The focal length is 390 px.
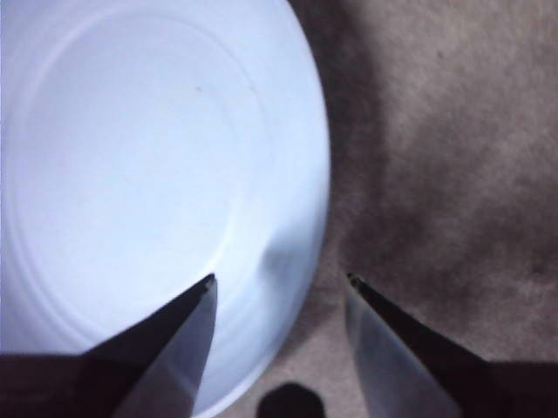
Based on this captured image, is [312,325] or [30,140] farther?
[30,140]

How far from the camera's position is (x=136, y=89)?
0.551 ft

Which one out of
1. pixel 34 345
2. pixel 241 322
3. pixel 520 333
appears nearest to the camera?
pixel 520 333

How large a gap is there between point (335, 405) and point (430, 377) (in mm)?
77

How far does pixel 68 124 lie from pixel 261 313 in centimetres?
12.9

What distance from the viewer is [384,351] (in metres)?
0.10

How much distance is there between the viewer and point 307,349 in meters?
0.14

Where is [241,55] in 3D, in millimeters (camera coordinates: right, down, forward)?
(-17, -56, 146)

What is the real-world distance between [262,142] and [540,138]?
88 mm

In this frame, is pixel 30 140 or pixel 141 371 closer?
pixel 141 371

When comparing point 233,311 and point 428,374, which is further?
point 233,311

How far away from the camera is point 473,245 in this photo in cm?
12.2

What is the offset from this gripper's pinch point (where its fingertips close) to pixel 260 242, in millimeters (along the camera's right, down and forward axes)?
(-10, -13, 13)

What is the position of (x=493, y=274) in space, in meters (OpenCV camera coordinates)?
(0.063, 0.020, 0.120)

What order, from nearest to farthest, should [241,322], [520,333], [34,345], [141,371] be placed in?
[141,371] → [520,333] → [241,322] → [34,345]

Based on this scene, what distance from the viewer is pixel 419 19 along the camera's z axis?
4.97 inches

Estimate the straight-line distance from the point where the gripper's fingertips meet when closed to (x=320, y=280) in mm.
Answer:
15

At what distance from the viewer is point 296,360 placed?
14.7 centimetres

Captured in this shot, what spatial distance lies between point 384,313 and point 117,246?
124mm

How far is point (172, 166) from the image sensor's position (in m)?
0.16

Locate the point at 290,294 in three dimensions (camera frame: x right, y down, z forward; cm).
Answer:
(0.1, 2.7, 12.1)

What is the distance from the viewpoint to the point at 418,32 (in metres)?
0.13

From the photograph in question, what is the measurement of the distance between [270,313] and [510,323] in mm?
73

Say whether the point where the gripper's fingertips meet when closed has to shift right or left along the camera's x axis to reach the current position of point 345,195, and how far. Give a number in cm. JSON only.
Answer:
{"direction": "right", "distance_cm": 2.1}

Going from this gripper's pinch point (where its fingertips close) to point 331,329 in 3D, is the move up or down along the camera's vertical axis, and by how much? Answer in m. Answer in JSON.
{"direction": "down", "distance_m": 0.018}

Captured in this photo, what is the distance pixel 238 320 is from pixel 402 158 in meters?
0.08

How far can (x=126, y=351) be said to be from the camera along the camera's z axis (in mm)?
81
